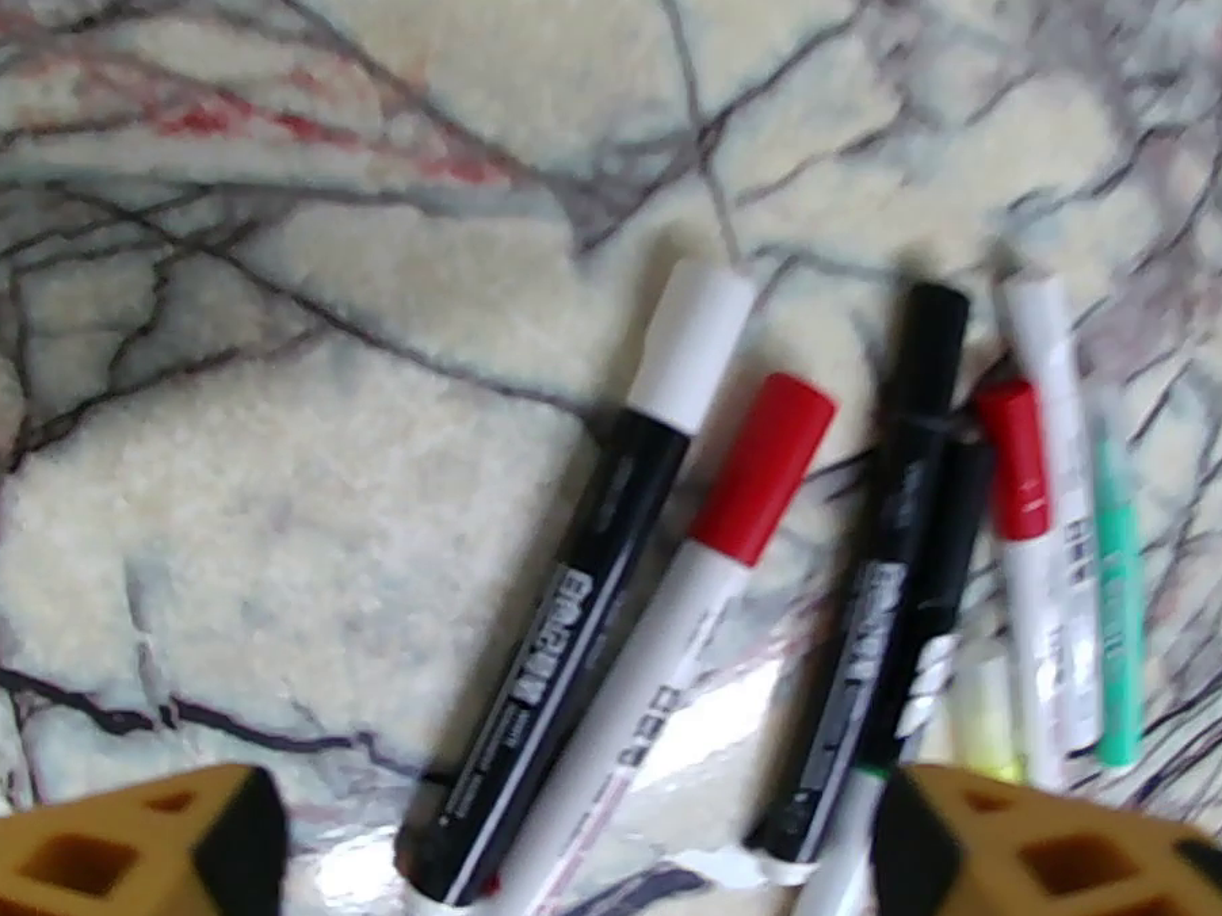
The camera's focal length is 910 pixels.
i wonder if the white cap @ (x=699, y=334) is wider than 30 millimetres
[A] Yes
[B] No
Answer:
B
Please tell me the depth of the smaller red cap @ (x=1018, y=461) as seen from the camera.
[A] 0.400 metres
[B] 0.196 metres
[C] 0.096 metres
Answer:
B
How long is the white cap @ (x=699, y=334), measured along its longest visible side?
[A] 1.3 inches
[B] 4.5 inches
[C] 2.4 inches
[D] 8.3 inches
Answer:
A
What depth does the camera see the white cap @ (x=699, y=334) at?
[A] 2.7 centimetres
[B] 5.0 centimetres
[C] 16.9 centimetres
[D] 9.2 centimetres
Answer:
C
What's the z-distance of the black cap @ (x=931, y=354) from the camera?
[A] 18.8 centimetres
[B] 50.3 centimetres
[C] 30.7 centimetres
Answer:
A
